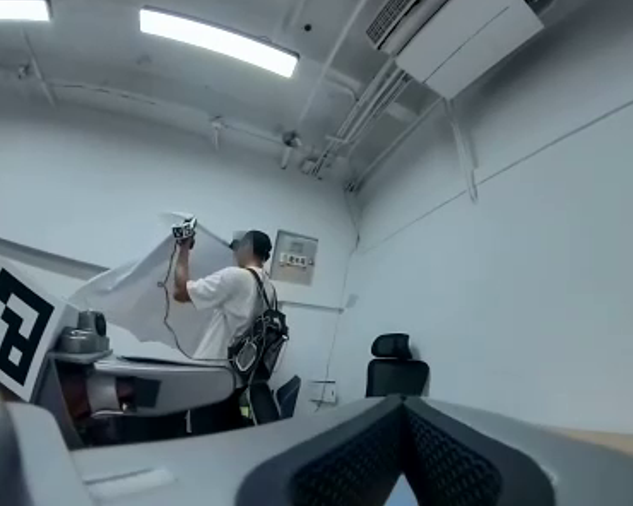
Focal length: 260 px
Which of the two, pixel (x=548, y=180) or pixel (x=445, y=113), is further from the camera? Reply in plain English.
Pixel (x=445, y=113), it's more distant.
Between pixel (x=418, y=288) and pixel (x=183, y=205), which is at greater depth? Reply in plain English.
That would be pixel (x=183, y=205).
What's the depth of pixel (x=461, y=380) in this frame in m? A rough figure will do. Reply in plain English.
The depth is 1.1 metres.
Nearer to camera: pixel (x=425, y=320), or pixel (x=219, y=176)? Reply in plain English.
Looks like pixel (x=425, y=320).
